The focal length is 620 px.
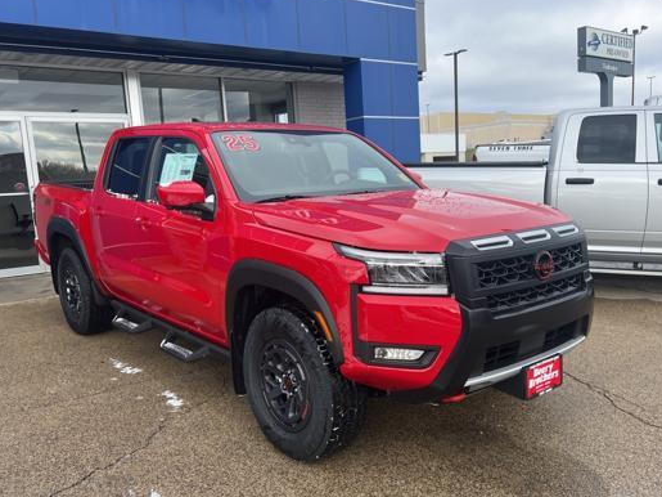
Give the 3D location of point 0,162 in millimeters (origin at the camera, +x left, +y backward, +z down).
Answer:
(4860, -9282, -1254)

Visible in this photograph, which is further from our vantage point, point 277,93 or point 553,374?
point 277,93

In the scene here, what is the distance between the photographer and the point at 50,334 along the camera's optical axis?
6.10m

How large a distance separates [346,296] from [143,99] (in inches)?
352

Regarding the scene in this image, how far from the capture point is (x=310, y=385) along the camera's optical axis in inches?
119

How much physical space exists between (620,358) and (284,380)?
9.71ft

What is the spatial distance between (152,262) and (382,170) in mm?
1730

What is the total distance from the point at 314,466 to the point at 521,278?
1450 mm

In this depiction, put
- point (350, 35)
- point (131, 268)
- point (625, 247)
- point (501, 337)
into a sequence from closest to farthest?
point (501, 337) < point (131, 268) < point (625, 247) < point (350, 35)

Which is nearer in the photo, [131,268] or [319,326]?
[319,326]

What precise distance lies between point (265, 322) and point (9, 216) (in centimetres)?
762

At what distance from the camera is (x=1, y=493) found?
313 cm

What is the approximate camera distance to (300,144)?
13.8ft

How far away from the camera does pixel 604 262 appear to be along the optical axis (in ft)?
21.6

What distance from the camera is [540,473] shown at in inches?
123

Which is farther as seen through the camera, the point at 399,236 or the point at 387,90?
the point at 387,90

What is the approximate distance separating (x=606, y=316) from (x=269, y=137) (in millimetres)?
3919

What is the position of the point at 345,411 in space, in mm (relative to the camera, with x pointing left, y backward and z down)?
(-70, -3004, 798)

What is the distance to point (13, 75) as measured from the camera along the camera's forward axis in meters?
9.41

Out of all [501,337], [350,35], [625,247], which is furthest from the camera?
[350,35]

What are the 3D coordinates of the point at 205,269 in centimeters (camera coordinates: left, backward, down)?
(75, -371, 13)

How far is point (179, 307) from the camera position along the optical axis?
4.12 m

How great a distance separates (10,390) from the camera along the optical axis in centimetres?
459
